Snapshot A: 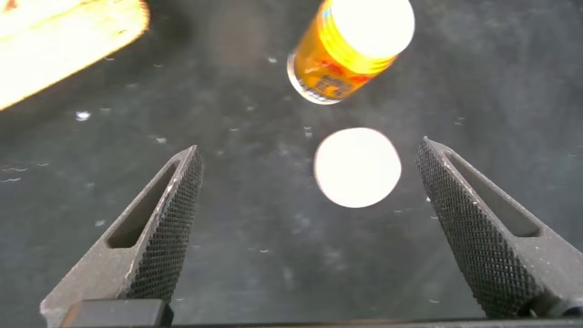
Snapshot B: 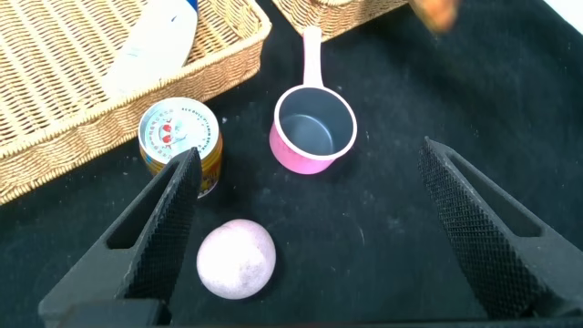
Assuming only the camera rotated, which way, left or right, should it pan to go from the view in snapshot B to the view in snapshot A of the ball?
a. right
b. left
b
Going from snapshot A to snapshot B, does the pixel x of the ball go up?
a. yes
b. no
b
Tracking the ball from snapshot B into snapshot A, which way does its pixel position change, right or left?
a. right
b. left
a
